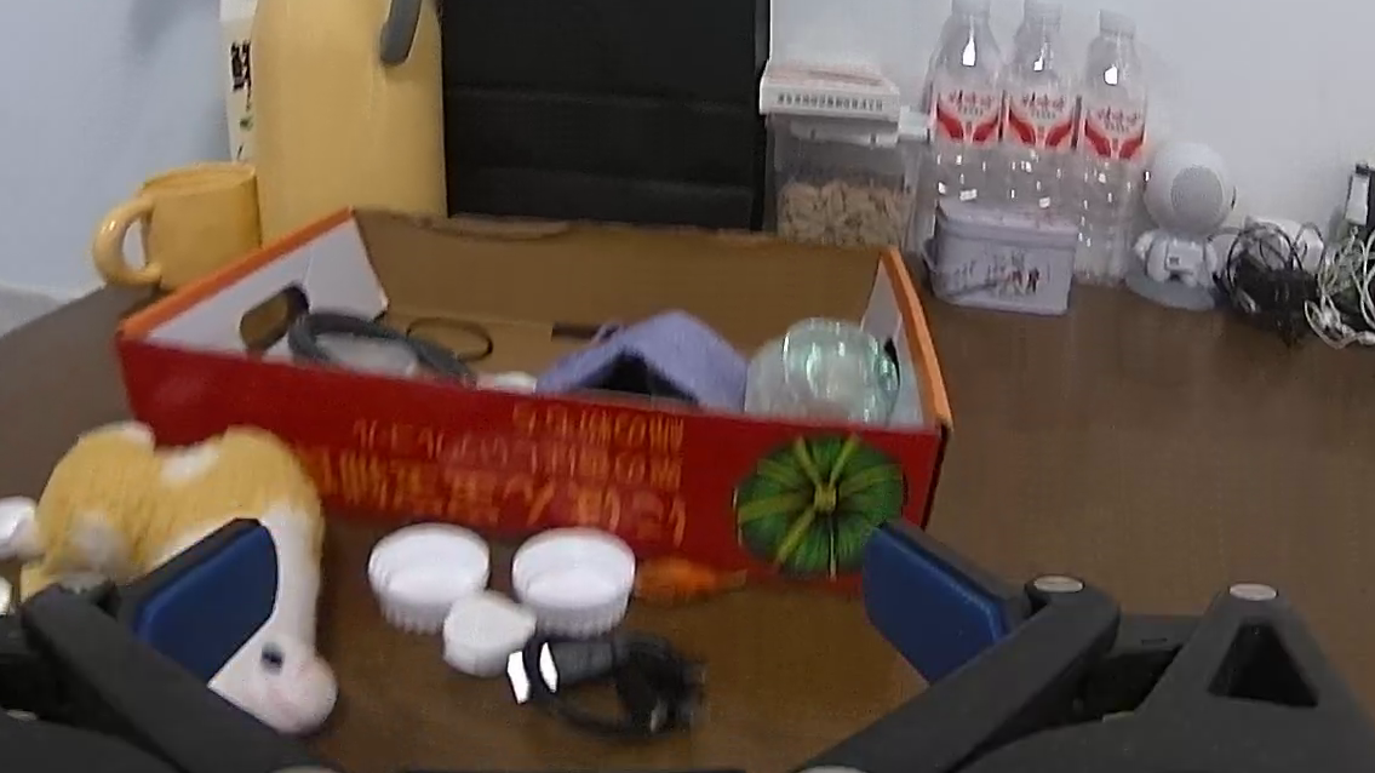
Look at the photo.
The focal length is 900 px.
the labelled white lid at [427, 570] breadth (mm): 40
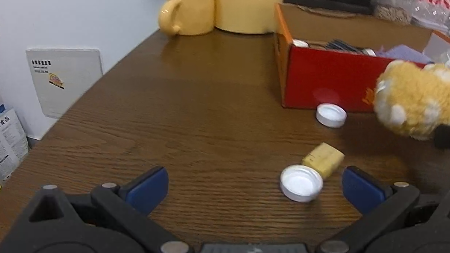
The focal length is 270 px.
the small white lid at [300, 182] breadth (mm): 31
